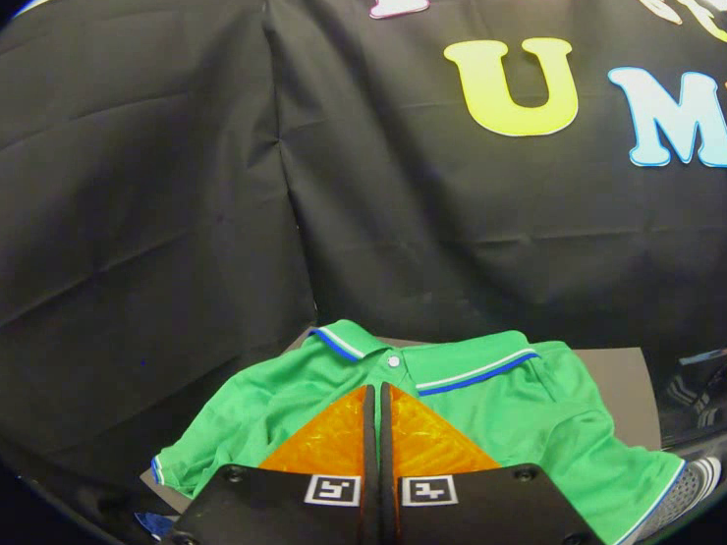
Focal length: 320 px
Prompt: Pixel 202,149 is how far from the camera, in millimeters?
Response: I'd estimate 613 mm.

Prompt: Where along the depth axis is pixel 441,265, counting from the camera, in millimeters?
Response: It's about 841 mm away.

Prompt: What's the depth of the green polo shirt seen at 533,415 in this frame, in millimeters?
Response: About 181 mm from the camera.

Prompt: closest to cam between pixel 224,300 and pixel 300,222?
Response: Pixel 224,300 is the nearer one.

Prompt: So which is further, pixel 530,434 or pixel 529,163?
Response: It would be pixel 529,163.

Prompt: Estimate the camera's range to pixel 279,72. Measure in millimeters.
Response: Somewhere near 690 mm.

